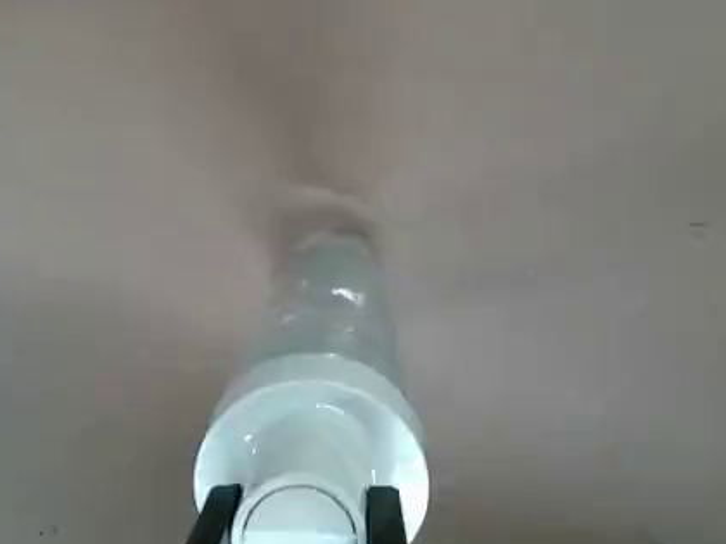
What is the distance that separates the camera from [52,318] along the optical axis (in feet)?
1.309

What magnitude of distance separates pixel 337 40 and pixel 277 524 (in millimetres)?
286

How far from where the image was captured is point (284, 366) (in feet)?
0.568

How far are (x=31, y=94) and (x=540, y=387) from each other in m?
0.340

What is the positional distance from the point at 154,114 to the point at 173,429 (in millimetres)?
192

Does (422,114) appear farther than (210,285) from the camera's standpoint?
No

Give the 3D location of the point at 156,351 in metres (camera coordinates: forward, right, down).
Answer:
(0.404, -0.126, 0.049)

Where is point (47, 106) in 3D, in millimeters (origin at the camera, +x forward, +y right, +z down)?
(369, -176, -93)

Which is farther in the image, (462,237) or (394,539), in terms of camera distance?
(462,237)

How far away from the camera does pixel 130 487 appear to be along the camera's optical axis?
42.7 cm

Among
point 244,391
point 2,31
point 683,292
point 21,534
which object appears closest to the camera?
point 244,391

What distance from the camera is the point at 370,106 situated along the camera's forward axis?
0.368m

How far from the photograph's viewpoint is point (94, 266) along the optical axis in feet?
1.283

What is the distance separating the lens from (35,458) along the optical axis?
0.422 metres

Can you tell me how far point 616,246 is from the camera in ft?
1.267

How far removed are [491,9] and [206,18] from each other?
152mm

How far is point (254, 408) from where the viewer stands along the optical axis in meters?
0.165

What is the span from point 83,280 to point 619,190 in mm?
314

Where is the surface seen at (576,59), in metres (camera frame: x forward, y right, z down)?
(0.362, 0.114, -0.114)

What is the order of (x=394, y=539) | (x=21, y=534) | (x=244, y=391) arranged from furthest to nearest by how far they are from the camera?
(x=21, y=534) → (x=244, y=391) → (x=394, y=539)

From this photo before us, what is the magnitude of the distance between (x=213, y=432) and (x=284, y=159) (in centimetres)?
23.3

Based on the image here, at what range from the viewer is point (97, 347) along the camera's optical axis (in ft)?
1.324
